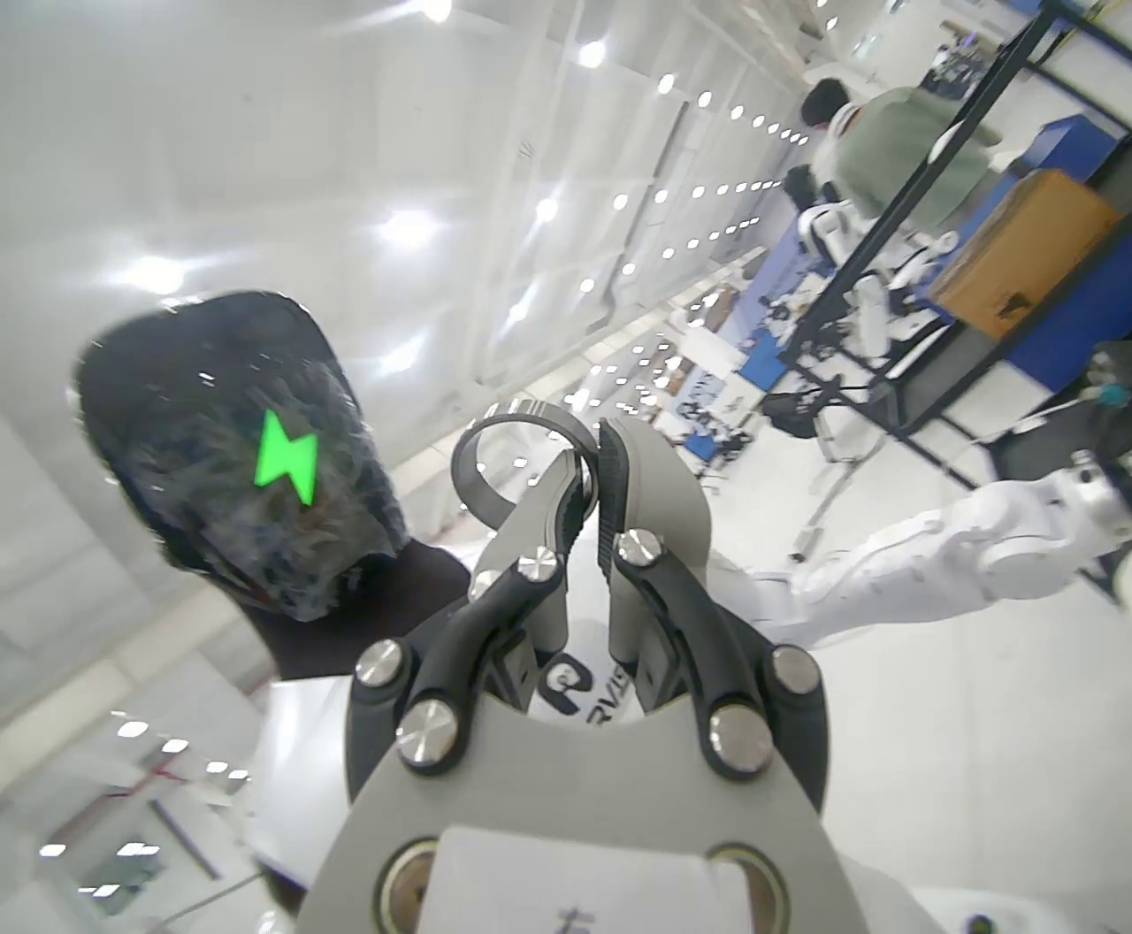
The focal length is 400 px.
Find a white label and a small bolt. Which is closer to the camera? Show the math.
White label: pixel (500, 884), depth ≈ 4.3 cm
Small bolt: pixel (638, 546), depth ≈ 8.4 cm
Depths: 4.3 < 8.4
Closer: white label
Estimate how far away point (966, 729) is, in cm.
106.3
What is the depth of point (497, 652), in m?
0.071
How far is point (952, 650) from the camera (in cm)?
124.1
